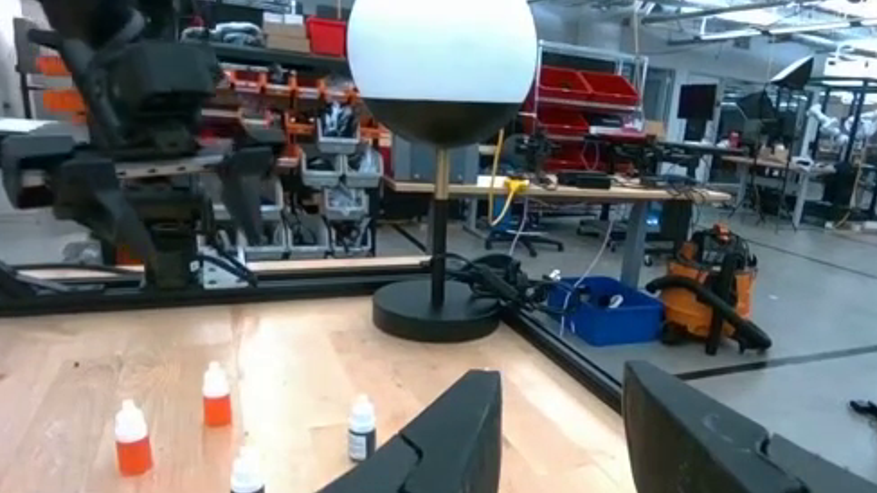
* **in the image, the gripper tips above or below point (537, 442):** above
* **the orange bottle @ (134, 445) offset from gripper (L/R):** left 25.9 cm
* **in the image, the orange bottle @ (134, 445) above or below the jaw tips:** below
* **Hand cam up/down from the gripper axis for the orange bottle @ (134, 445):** down
